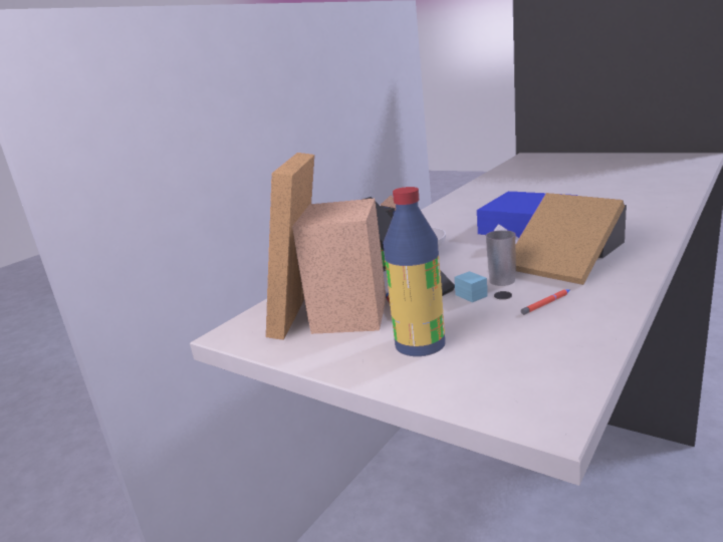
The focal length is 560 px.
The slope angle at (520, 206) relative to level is 0°.
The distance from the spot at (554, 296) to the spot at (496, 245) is 11.1 centimeters.
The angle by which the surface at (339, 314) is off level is 90°.
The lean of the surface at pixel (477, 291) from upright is 0°.
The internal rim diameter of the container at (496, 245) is 4.1 centimeters.
